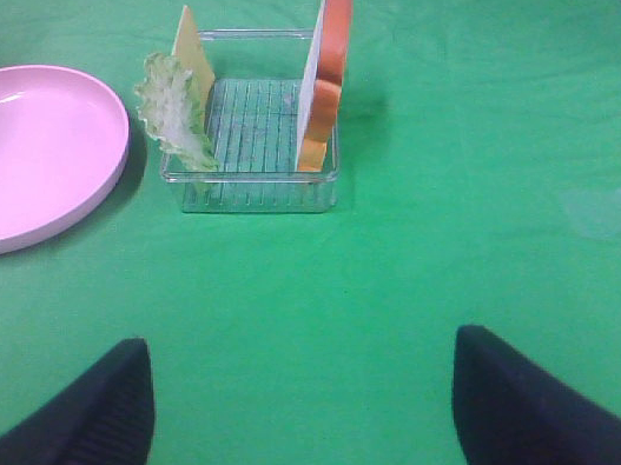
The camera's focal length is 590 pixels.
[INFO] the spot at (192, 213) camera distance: 461 mm
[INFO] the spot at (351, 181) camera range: 484 mm
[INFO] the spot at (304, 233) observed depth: 449 mm
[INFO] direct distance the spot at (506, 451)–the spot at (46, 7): 706 mm
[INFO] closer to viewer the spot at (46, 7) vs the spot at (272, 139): the spot at (272, 139)
